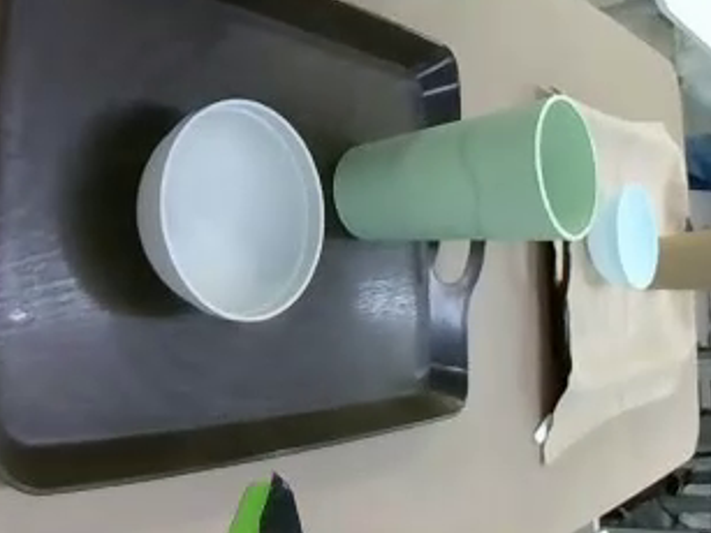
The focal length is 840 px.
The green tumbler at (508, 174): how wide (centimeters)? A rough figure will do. roughly 8 centimeters
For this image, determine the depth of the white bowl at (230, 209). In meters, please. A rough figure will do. roughly 0.48 meters
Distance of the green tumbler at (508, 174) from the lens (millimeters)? roughly 496 millimeters
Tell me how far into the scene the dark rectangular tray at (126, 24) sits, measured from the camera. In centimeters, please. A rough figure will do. roughly 46 centimeters
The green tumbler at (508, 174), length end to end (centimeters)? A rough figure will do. roughly 18 centimeters
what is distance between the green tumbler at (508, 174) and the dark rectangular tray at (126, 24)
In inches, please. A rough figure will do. roughly 10 inches
